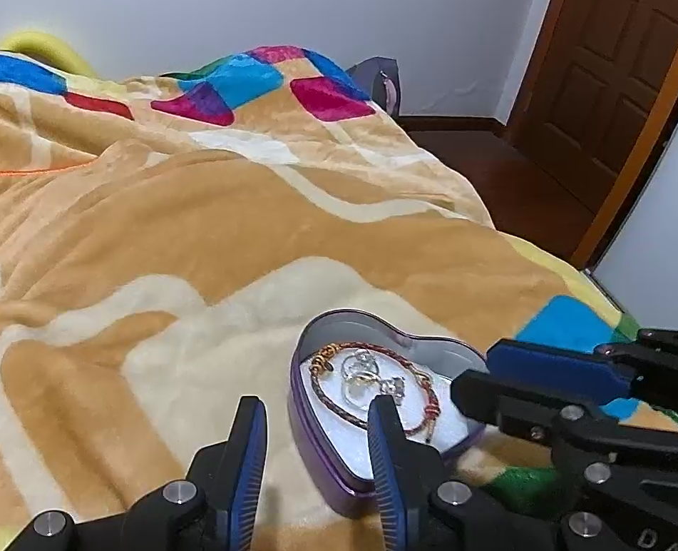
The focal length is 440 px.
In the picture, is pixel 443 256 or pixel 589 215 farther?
pixel 589 215

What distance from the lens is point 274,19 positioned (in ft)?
4.141

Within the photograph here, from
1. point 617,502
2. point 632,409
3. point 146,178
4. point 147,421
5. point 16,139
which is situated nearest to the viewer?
point 617,502

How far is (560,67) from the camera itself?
5.441ft

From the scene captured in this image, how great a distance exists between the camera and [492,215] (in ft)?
5.051

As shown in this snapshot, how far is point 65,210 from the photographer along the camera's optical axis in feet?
0.852

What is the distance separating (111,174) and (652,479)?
1.190ft

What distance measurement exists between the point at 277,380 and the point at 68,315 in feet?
0.410

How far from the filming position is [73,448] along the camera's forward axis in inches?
6.29

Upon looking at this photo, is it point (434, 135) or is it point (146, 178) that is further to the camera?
point (434, 135)

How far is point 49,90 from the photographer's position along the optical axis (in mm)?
443

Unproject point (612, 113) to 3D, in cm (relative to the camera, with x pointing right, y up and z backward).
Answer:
(114.8, 68.9, -149.3)

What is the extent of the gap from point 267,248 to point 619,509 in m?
0.235

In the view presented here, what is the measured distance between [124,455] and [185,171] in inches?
7.80

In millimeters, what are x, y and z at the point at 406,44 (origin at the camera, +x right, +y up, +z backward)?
(278, 925, -1573)

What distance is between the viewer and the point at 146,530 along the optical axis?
6.1cm

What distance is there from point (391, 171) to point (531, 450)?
0.431 meters

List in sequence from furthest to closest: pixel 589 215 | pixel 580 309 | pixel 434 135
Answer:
pixel 434 135, pixel 589 215, pixel 580 309

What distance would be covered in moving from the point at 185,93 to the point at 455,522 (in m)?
0.713

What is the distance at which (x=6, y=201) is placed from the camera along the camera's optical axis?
321 millimetres

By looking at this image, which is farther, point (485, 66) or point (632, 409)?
point (485, 66)

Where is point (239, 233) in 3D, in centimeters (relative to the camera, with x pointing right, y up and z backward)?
(-6.2, 2.7, -27.1)

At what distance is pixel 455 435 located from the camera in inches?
7.01
